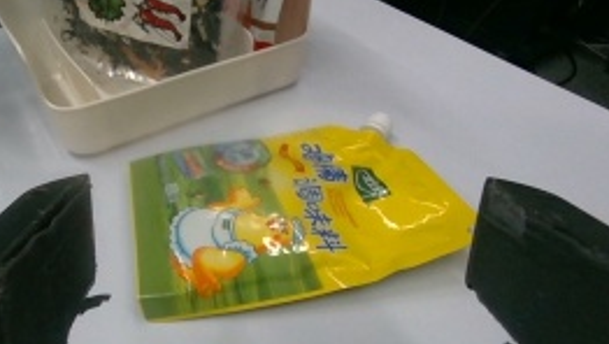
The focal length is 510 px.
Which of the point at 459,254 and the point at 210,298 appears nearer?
the point at 210,298

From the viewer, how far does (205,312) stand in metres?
0.270

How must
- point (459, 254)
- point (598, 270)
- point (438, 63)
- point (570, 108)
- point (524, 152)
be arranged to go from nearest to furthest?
point (598, 270), point (459, 254), point (524, 152), point (570, 108), point (438, 63)

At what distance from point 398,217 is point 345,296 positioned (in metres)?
0.063

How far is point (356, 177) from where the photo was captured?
350 millimetres

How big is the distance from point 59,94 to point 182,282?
241 mm

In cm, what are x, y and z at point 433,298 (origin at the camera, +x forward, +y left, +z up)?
(29.5, -7.1, -7.1)

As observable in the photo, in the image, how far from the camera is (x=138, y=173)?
33.4 cm

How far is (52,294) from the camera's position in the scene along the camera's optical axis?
0.071 meters

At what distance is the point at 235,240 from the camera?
28.9 centimetres

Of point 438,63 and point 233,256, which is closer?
point 233,256

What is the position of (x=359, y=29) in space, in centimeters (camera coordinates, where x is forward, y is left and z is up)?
(55.1, -5.6, 15.1)

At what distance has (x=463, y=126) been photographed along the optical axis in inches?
16.66

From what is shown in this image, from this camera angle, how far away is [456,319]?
0.286m

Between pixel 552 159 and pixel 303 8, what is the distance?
0.733 feet

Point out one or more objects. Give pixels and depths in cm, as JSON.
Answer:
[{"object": "pouch", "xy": [287, 219], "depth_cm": 30.4}]

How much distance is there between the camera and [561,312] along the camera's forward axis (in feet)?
0.249

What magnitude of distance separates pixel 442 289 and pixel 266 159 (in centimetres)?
13.7
